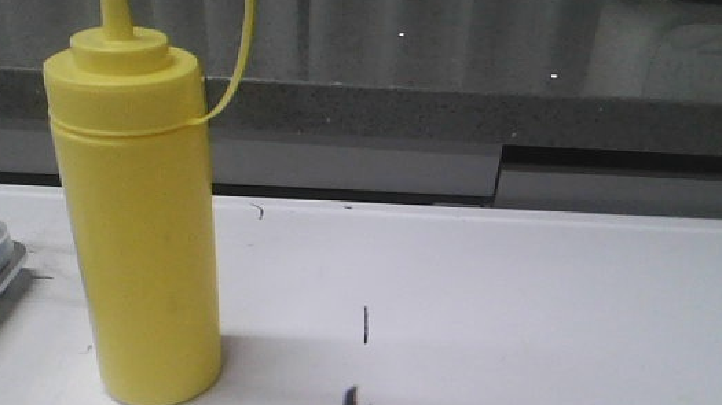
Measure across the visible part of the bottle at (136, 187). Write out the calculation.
Physical size ≈ 6.0 cm
Edge pixels: (67, 197), (211, 178)
Size in pixels = sqrt((211 - 67)^2 + (197 - 178)^2) = 145 px
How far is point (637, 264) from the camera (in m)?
0.476
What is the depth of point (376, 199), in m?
0.556
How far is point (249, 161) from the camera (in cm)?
54.0
